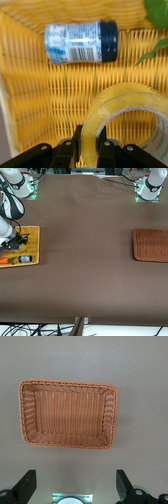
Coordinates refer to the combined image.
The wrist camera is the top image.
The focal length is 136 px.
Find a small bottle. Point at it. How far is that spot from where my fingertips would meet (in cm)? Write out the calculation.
Where the fingertips would meet: at (92, 133), depth ≈ 16.4 cm
Small bottle: at (81, 42), depth ≈ 14.3 cm
Ahead = object depth − fingertip depth = 14.3 − 16.4 = -2.1 cm
Right of the fingertips ≈ -1.0 cm
Down from the fingertips ≈ -10.5 cm
Straight-line distance = √(ahead² + right² + down²) = √((-2.1)² + (-1.0)² + (-10.5)²) = 10.8 cm
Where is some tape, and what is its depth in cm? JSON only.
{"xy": [138, 118], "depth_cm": 20.7}
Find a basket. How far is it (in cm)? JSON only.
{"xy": [40, 105], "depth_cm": 19.8}
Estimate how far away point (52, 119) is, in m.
0.215
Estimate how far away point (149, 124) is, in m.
0.205
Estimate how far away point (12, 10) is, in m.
0.142
